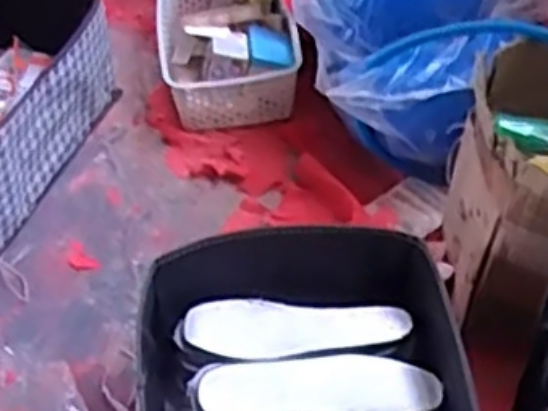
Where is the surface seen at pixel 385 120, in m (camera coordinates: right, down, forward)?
(0.134, -0.102, 1.112)

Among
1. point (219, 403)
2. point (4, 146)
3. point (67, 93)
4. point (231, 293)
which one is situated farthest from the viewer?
point (67, 93)

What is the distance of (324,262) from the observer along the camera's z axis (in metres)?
0.958

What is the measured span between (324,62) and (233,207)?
0.224m

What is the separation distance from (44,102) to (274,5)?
18.54 inches

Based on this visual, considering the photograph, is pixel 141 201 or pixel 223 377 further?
pixel 141 201

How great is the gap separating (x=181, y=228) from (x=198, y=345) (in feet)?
0.946

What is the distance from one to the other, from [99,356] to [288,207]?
333 mm

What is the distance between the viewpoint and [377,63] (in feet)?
3.575

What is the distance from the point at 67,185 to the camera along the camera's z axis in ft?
4.060

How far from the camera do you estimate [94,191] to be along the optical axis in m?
1.223

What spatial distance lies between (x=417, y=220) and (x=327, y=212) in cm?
11.7

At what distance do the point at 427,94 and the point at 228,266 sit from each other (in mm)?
336

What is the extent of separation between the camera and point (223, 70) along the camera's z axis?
1.292m

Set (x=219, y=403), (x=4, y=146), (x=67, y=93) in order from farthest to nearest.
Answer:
(x=67, y=93) → (x=4, y=146) → (x=219, y=403)

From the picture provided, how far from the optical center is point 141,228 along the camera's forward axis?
117.5cm

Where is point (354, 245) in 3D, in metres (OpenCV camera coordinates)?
(0.083, 0.041, 0.955)

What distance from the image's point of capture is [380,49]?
1.113 metres

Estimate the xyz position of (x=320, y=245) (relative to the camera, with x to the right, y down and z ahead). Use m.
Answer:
(0.048, 0.041, 0.946)

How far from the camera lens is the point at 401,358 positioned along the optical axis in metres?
0.919

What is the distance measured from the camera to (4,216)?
110.1 centimetres

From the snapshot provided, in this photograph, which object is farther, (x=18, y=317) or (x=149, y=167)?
(x=149, y=167)
